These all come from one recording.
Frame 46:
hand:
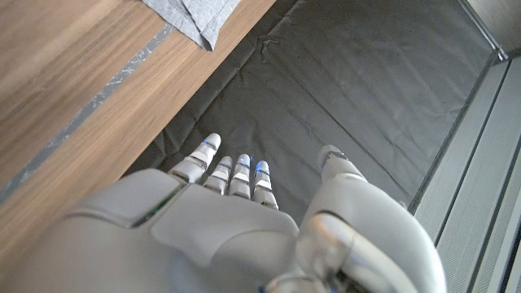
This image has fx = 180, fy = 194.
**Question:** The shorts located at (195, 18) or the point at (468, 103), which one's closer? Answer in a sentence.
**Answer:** For the point at (468, 103) versus the shorts located at (195, 18), closer to the camera is the shorts located at (195, 18).

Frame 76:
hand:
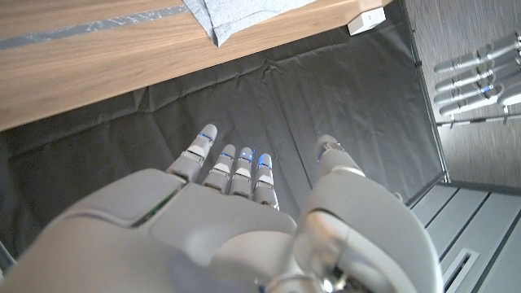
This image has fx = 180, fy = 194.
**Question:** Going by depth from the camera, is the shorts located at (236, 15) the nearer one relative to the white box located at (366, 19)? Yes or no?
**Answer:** Yes.

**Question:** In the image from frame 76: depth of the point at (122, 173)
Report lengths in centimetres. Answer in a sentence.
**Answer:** The estimated depth of the point at (122, 173) from the camera is 49.6 centimeters.

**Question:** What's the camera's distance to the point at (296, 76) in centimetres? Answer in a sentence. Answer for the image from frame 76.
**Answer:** The point at (296, 76) sits 67.4 centimeters from the camera.

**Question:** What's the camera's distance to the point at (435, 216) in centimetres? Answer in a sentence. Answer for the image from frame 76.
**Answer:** Seen from the camera, the point at (435, 216) lies at a depth of 124.9 centimeters.

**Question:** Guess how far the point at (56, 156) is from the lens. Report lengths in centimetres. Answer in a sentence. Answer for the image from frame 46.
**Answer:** As far as I can tell, the point at (56, 156) is 22.2 centimeters from the camera.

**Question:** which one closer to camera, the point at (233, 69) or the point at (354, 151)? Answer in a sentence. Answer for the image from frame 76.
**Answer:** Between the point at (233, 69) and the point at (354, 151), the one more in the foreground is the point at (233, 69).

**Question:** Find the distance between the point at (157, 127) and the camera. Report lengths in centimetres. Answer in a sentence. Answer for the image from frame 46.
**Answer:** From where the picture was taken, the point at (157, 127) is about 44.6 centimeters away.

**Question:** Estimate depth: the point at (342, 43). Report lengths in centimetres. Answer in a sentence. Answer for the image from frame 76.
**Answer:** Relative to the camera, the point at (342, 43) sits at a depth of 76.2 centimeters.

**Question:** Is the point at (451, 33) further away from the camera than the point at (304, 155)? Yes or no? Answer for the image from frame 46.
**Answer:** Yes.

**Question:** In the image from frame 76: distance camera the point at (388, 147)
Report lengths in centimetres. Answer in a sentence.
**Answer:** In camera coordinates, the point at (388, 147) has a depth of 84.8 centimeters.

